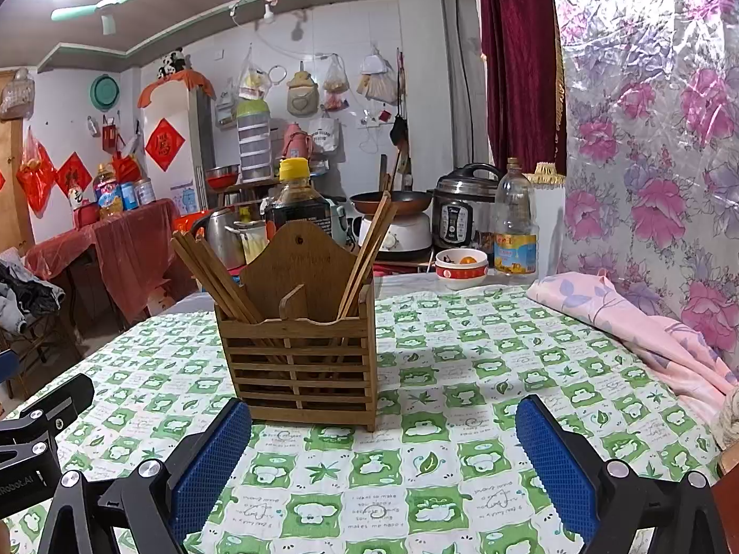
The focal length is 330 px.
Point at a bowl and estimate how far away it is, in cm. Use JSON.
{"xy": [458, 276], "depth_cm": 67.6}
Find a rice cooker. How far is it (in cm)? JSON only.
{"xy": [463, 199], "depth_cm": 87.3}
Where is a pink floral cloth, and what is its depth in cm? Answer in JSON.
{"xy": [646, 185], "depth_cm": 36.0}
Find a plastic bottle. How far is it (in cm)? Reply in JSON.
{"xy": [516, 230], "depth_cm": 69.4}
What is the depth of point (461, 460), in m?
0.253
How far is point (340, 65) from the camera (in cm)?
195.4
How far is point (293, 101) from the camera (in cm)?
203.8
